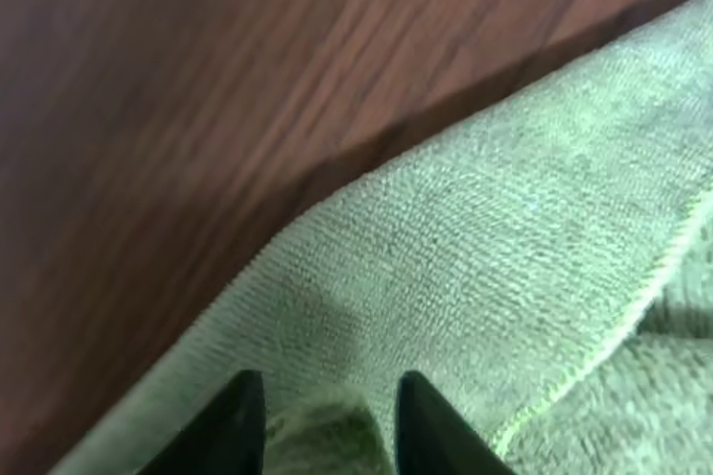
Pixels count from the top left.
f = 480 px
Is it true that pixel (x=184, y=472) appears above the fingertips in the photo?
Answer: no
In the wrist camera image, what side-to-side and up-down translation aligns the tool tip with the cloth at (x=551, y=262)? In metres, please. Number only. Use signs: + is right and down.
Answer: (0.050, -0.019)
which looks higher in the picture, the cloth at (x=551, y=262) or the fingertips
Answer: the cloth at (x=551, y=262)
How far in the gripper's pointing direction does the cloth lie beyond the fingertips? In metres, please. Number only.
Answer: 0.019
